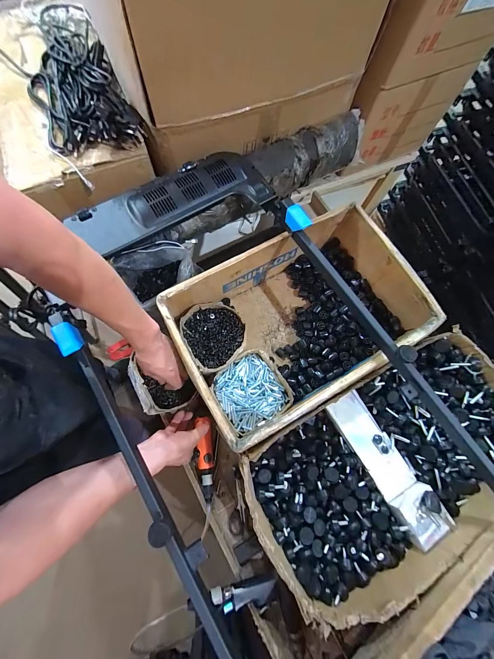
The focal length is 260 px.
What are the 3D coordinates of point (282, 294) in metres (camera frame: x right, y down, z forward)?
(0.103, -0.100, 0.739)

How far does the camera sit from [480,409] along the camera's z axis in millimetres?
577

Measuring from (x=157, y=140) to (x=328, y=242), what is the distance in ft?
1.577

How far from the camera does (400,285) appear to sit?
1.928 feet

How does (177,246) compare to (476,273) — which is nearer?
(177,246)

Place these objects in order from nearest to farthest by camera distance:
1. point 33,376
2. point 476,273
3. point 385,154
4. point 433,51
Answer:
point 33,376 → point 433,51 → point 385,154 → point 476,273

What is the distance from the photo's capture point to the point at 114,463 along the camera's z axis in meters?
0.438

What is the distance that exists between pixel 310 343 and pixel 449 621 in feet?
1.711

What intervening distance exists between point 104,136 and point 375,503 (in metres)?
0.888

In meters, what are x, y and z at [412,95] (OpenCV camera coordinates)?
(0.432, -0.612, 0.671)

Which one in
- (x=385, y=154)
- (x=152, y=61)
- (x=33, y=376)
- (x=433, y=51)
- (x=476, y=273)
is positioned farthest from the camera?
(x=476, y=273)

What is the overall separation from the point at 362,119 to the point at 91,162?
0.666m

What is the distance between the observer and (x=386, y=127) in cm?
73.6

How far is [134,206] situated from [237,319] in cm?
32.3

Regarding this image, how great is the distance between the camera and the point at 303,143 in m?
0.639

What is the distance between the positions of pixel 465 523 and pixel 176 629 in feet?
4.160

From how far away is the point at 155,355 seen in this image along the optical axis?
0.504 metres

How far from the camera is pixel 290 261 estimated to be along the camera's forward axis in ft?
2.325

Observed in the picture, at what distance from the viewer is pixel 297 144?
2.102ft

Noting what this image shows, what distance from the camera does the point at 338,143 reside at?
672mm

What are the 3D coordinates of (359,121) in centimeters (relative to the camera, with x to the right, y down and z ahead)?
(29.5, -54.7, 67.5)

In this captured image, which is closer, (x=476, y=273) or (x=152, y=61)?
(x=152, y=61)

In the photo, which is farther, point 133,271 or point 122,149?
point 133,271
